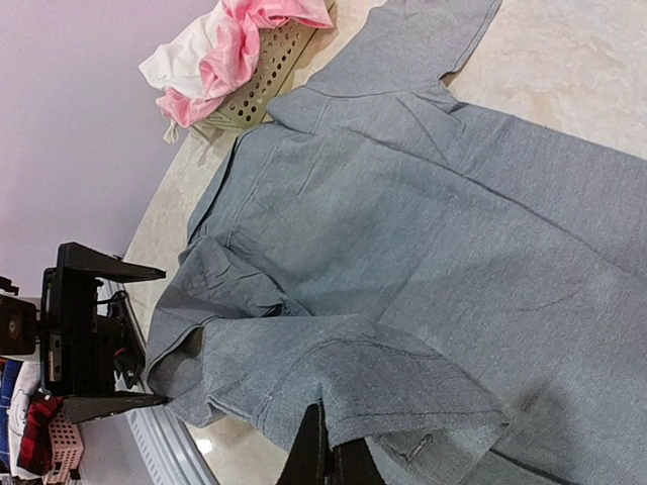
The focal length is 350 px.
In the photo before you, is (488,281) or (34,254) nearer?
(488,281)

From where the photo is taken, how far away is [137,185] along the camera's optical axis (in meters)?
0.625

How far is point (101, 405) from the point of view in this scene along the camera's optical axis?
0.189 m

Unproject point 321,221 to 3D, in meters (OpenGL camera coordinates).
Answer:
(-0.003, 0.019, -0.334)

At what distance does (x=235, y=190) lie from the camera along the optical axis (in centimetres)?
40.4

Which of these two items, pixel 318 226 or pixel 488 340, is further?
pixel 318 226

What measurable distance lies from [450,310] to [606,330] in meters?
0.113

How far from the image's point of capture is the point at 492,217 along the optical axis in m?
0.233

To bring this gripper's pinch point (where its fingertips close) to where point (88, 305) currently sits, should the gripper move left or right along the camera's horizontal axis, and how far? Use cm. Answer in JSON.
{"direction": "left", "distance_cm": 19.8}

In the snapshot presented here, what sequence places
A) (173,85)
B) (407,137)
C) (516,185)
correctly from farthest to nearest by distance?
(173,85), (407,137), (516,185)

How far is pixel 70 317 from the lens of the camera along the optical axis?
0.691ft

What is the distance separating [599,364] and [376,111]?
294 mm

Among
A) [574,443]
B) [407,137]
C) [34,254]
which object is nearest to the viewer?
[574,443]

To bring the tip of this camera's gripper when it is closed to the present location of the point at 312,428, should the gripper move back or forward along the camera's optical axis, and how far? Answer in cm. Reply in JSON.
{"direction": "back", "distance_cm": 1.7}

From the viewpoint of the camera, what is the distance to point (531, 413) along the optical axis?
0.176 meters

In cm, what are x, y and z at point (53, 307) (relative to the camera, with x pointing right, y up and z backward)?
(-20.5, -5.0, -20.1)

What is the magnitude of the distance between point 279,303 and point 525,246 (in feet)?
0.705

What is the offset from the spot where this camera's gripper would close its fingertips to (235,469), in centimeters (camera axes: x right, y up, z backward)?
(-9.8, -19.2, -21.3)

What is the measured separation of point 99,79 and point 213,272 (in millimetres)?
451

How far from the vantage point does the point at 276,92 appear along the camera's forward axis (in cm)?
45.7

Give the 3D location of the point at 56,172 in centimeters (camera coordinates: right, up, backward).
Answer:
(-49.6, 12.7, -49.3)

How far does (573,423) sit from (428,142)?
0.250 metres

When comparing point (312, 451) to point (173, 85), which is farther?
point (173, 85)

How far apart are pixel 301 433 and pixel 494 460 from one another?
185 millimetres

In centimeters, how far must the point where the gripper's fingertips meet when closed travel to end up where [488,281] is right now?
17.3

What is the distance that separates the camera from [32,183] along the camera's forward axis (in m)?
0.468

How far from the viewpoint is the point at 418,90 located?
1.004ft
